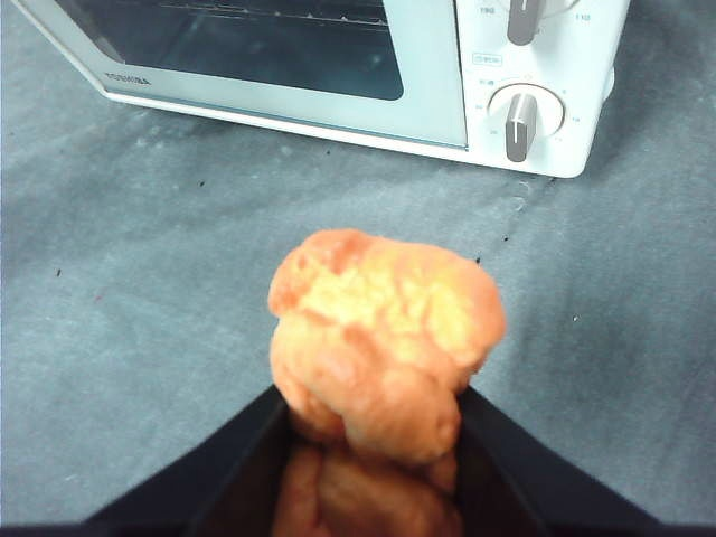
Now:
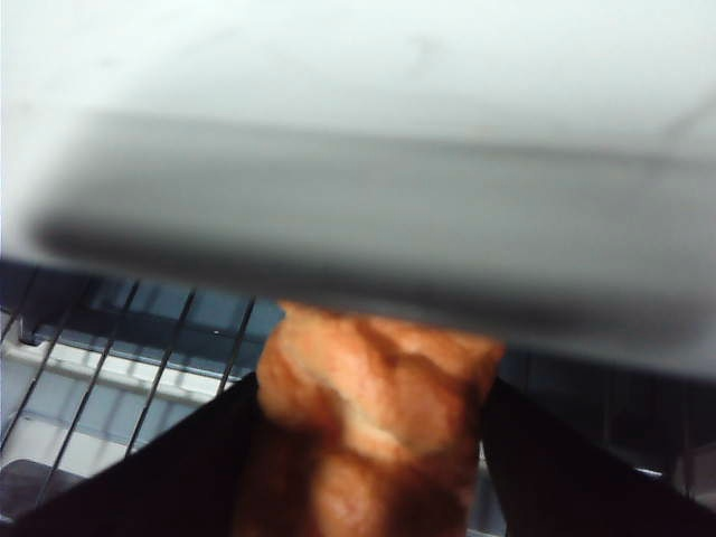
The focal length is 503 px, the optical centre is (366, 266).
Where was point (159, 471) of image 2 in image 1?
on the gripper
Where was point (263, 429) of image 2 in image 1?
on the gripper
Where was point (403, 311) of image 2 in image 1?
out of view
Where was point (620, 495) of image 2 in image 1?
on the gripper
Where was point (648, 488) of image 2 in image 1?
on the gripper
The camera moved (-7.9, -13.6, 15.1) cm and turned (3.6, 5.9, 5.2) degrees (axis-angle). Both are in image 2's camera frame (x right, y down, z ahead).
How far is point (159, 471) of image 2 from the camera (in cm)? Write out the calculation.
Same point in image 1: it moves with the camera, so can't triangulate
Depth ≈ 7.9 cm
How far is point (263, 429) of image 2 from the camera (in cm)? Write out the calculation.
Same point in image 1: it moves with the camera, so can't triangulate
Depth ≈ 10.0 cm
